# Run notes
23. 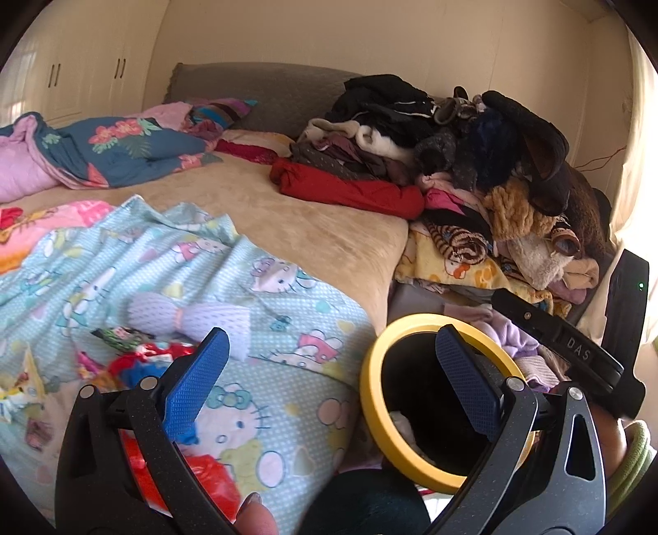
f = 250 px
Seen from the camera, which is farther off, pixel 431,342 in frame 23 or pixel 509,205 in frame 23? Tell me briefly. My answer is pixel 509,205 in frame 23.
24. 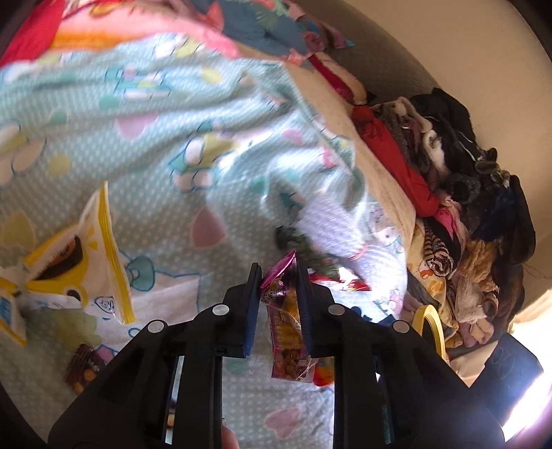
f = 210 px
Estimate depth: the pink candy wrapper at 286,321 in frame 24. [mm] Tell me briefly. I'd say 104 millimetres.
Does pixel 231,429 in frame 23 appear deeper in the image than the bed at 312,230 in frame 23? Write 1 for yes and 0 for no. 0
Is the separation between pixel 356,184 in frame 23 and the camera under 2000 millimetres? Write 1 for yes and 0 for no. 1
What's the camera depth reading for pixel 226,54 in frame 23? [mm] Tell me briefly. It's 1419 millimetres away.
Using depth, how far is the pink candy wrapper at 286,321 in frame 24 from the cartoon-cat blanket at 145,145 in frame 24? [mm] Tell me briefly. 160 millimetres
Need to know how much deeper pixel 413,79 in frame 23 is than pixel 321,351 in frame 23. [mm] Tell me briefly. by 940 millimetres
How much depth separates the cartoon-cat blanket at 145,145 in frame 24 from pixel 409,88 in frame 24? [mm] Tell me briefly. By about 859 millimetres.
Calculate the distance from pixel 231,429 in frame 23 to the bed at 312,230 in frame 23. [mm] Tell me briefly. Best guess: 476 millimetres.
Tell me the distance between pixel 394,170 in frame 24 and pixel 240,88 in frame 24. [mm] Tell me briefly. Estimated: 664 millimetres.
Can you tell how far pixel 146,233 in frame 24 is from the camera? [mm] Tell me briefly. 123 millimetres, roughly.
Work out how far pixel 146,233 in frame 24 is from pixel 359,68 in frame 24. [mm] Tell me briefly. Around 1569 millimetres, point to point.
